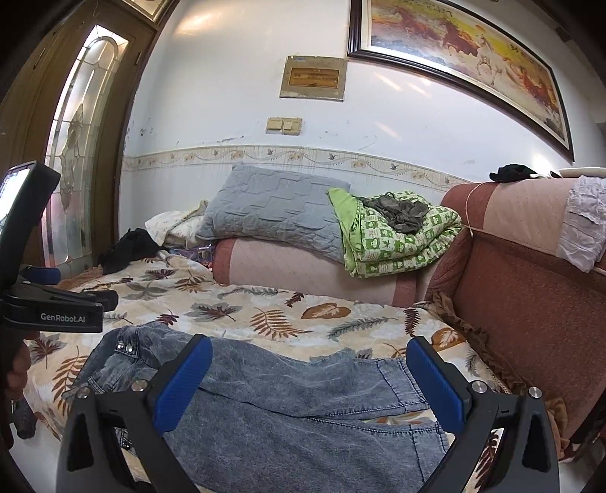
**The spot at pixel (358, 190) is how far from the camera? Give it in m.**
Roughly 1.02 meters

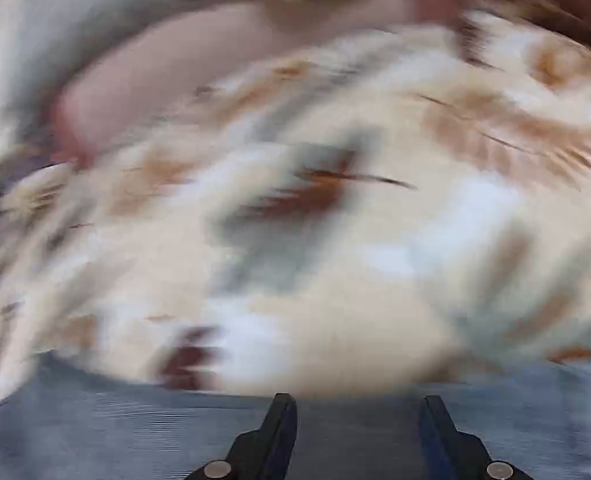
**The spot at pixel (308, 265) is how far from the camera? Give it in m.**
Roughly 0.21 meters

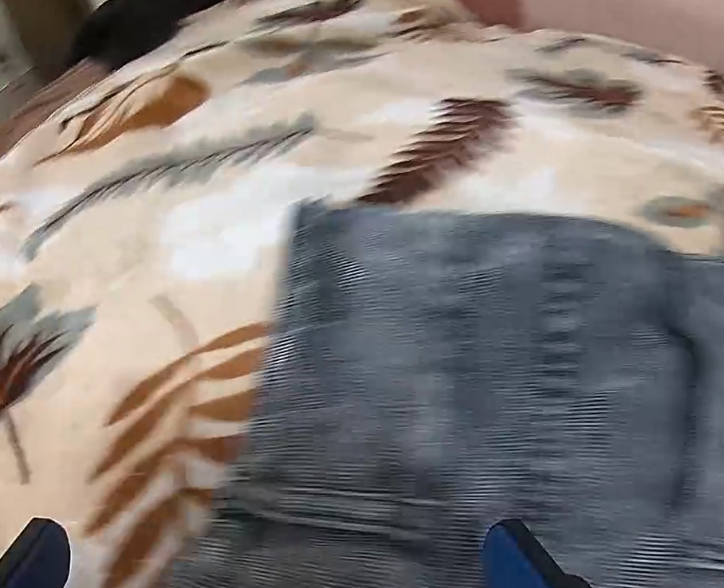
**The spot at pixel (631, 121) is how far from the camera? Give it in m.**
Roughly 0.35 meters

